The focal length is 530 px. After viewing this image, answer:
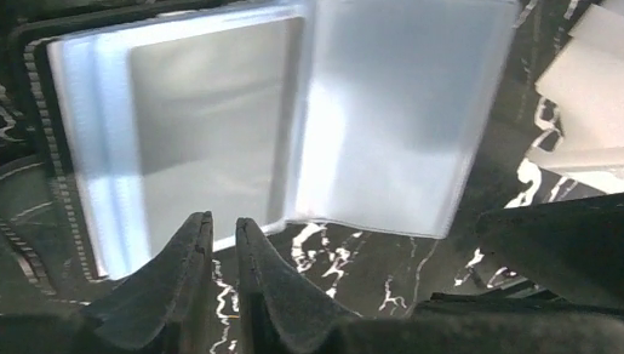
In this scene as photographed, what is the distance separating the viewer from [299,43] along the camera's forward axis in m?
0.16

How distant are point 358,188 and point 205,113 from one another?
7.2 centimetres

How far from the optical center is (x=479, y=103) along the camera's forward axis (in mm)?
188

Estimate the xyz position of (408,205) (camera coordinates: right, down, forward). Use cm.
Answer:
(3.6, 1.1, 21.0)

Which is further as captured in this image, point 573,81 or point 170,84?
point 573,81

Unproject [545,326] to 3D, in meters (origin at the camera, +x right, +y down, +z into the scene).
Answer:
(0.015, 0.010, 0.037)

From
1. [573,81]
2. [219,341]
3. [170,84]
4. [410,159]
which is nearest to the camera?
[170,84]

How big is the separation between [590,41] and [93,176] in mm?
200

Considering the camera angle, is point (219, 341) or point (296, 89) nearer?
point (296, 89)

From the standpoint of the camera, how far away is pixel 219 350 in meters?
0.27

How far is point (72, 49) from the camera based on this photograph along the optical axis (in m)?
0.13

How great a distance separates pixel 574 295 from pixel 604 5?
0.449 feet

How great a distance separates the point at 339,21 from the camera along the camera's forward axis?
16.6 cm

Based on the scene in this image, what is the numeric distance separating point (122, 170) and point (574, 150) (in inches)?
7.13

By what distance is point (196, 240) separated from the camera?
0.391 feet

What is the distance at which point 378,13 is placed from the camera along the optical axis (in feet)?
0.55

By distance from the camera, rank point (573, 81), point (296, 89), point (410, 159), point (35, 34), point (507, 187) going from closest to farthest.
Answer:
point (35, 34)
point (296, 89)
point (410, 159)
point (573, 81)
point (507, 187)

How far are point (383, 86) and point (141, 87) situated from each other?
0.08 meters

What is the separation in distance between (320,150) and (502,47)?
0.07 m

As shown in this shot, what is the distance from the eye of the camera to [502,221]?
0.17 meters

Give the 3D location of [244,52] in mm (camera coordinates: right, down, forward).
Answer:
(-21, -37, 155)

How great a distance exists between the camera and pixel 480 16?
17.2 centimetres

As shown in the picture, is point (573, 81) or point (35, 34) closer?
point (35, 34)
